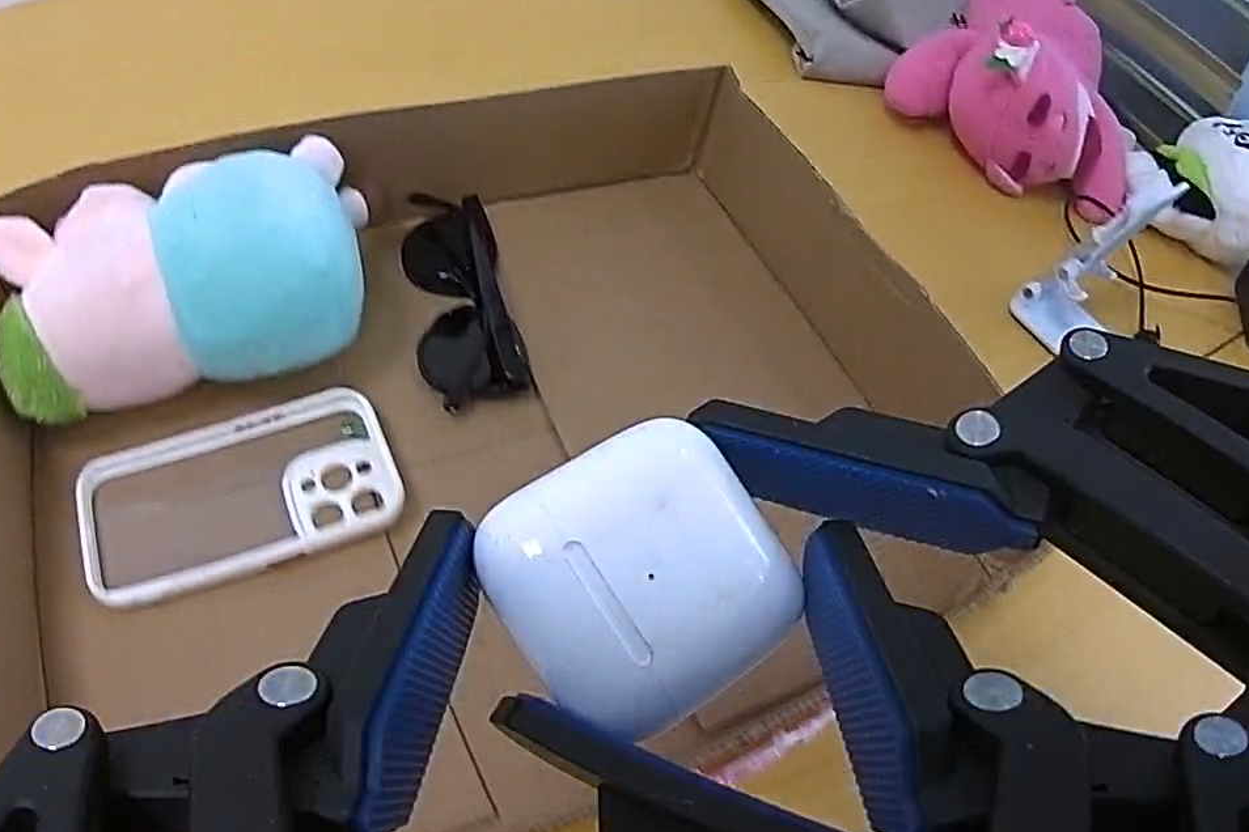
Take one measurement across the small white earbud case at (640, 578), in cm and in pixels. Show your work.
Physical span ≈ 4.1 cm
Endpoints: (524, 653), (755, 505)
Span in pixels = √((755 - 524)² + (653 - 505)²) = 274 px
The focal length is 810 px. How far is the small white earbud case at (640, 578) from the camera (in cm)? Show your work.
Depth = focal length × physical span / span in pixels = 810 × 4.1 / 274 = 12.1 cm
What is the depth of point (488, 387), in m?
0.38
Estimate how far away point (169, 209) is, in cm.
28.8
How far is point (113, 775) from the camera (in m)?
0.06
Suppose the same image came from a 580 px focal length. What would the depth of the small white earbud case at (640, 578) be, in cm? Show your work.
Depth = focal length × physical span / span in pixels = 580 × 4.1 / 274 = 8.7 cm
